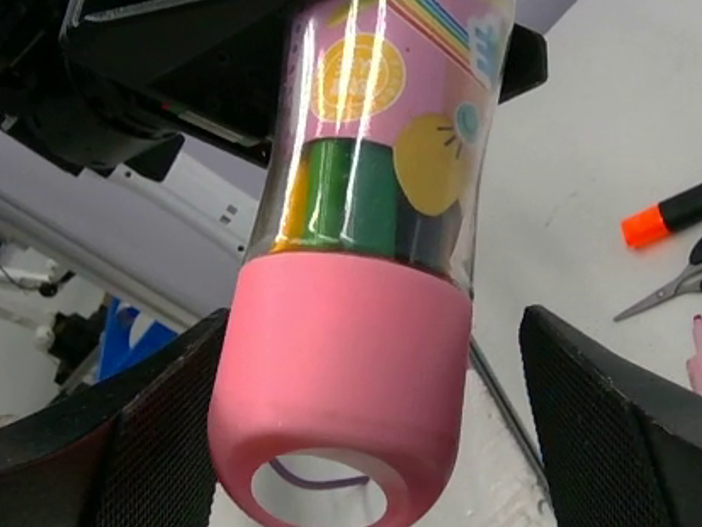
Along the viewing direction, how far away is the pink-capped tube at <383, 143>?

Roughly 108 mm

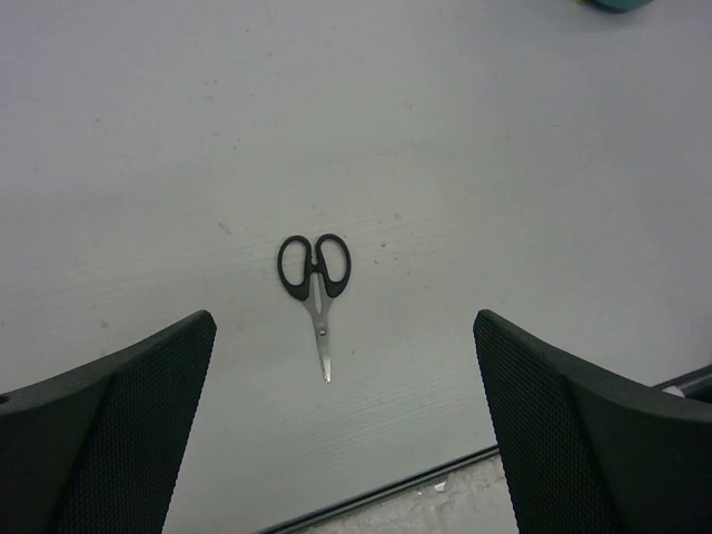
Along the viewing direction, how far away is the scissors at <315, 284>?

Roughly 345 mm

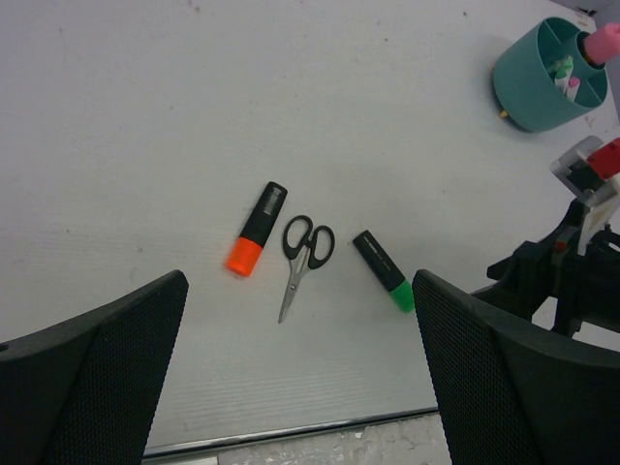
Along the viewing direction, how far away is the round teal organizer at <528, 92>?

Roughly 537 mm

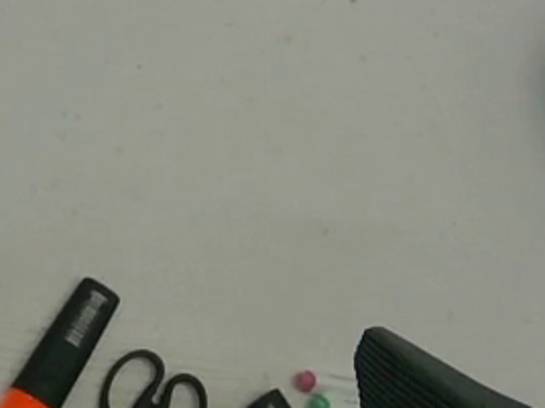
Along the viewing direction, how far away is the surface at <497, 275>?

Roughly 563 mm

